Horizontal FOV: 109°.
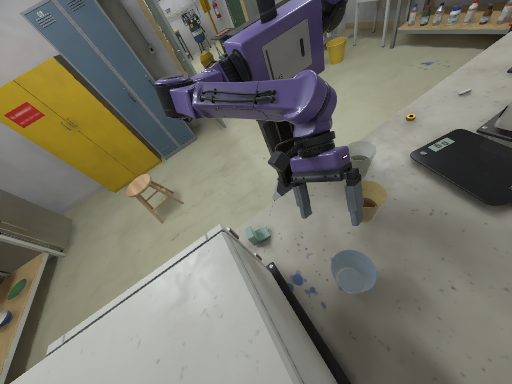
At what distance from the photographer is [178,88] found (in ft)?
1.346

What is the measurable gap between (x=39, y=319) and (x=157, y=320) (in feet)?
9.467

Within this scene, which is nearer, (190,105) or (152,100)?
(190,105)

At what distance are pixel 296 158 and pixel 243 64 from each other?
49.9cm

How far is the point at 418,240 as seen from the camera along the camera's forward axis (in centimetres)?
42.6

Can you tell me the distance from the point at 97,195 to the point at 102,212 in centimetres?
58.4

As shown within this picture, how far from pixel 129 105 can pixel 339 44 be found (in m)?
2.980

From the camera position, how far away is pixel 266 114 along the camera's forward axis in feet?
1.102

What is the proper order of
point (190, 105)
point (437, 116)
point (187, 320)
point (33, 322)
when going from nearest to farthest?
point (187, 320)
point (190, 105)
point (437, 116)
point (33, 322)

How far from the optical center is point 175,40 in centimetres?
199.0

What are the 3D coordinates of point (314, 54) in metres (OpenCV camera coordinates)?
(0.233, -0.548, 0.729)

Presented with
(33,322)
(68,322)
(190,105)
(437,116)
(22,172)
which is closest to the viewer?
(190,105)

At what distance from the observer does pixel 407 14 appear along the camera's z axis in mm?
2535

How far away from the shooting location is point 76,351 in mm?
252

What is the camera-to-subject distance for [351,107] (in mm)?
2122

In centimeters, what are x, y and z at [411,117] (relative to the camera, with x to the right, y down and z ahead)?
(53.1, -25.4, 62.4)

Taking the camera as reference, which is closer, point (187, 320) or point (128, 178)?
point (187, 320)

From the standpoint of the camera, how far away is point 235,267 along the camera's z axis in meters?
0.244

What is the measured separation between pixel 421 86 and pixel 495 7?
1139mm

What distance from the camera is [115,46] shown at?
6.389 ft

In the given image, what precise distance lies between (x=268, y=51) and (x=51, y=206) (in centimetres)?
408.8

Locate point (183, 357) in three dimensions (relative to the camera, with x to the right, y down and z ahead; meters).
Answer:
(-0.081, 0.184, 0.204)

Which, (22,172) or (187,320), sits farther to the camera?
(22,172)
